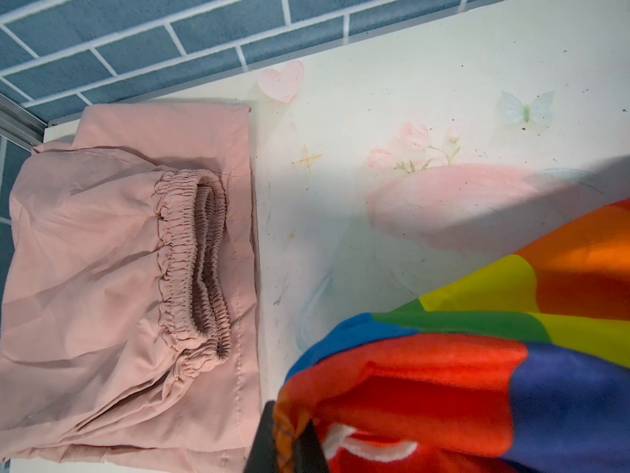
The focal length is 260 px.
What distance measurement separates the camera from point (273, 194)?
265 mm

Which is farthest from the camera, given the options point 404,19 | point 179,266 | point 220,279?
point 404,19

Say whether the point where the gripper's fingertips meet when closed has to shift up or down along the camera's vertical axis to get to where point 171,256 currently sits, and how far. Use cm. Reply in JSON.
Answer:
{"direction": "up", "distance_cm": 4.2}

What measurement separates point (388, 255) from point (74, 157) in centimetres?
31.6

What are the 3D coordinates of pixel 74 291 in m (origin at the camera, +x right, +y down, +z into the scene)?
(-0.224, 0.047, 0.218)

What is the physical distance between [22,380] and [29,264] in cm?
10.4

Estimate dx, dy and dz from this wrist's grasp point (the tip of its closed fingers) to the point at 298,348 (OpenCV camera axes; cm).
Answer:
(-0.3, 3.5, 13.5)

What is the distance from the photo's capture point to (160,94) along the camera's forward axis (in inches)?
12.79

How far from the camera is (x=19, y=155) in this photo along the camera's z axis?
319mm

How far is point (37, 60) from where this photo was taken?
0.275 m

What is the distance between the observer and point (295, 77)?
29.9 centimetres

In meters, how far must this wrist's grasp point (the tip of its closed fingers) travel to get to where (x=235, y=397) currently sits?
0.141

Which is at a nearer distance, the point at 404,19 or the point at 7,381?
the point at 7,381

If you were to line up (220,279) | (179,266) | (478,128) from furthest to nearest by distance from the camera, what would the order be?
(478,128) → (220,279) → (179,266)

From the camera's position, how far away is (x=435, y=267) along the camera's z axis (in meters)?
0.237

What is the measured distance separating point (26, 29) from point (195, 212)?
26.4 centimetres

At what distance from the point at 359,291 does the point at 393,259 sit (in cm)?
3.9

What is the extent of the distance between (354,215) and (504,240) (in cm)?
12.3

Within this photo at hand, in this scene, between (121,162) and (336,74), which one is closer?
(121,162)

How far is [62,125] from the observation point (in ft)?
1.073

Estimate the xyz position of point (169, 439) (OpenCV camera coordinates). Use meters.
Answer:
(-0.121, 0.158, 0.198)

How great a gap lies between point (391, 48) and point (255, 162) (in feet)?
0.589

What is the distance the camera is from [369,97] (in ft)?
0.939

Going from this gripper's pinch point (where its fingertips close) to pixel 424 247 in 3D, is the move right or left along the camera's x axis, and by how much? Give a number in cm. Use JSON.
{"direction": "right", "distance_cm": 10.5}

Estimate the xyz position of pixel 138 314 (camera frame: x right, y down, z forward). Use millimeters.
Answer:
(-157, 65, 215)

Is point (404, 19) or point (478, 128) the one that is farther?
point (404, 19)

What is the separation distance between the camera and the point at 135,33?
0.906ft
